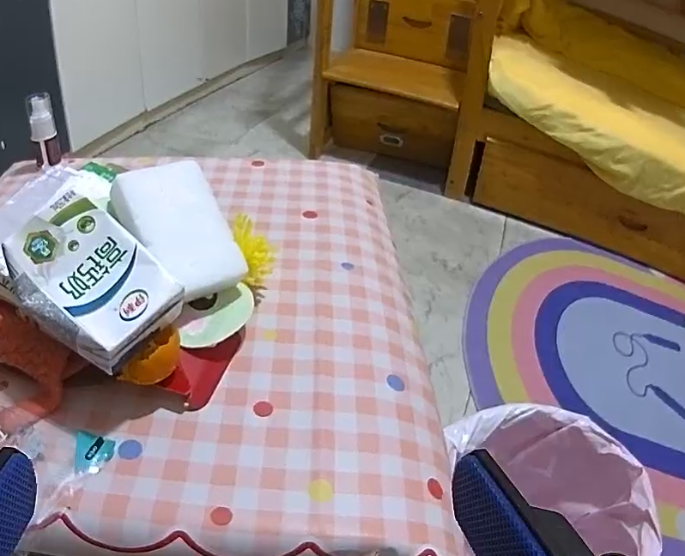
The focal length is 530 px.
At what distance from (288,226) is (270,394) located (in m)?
0.21

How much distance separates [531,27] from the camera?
1844 mm

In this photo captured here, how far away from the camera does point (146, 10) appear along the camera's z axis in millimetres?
1492

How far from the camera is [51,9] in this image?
112.4cm

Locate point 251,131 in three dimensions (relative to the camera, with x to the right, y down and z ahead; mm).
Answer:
(-297, -503, 1748)

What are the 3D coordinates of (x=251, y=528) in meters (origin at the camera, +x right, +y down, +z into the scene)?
(-0.045, 0.134, 0.258)

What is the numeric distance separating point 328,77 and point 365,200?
1.01 metres

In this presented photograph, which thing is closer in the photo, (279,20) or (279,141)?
(279,141)

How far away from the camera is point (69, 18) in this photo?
1.20 metres

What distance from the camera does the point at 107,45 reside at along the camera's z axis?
138.5 centimetres

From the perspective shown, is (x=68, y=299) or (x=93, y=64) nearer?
(x=68, y=299)

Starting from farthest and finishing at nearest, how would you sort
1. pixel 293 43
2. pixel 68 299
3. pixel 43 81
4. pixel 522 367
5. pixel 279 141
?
pixel 293 43 → pixel 279 141 → pixel 43 81 → pixel 522 367 → pixel 68 299

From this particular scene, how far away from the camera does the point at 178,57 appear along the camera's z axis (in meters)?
1.75

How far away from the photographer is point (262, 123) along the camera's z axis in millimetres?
1813

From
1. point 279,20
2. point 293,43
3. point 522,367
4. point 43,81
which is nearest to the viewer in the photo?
point 522,367

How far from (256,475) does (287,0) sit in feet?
8.44

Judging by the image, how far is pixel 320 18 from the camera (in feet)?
4.37

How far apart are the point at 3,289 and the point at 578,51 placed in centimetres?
220.0

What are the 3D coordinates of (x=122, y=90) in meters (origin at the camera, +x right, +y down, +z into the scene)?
(-0.684, -0.619, 1.527)

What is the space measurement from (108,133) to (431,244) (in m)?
1.05

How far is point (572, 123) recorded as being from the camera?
122.9 centimetres

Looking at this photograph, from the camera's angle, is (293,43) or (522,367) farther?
(293,43)

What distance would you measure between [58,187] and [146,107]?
1480 mm
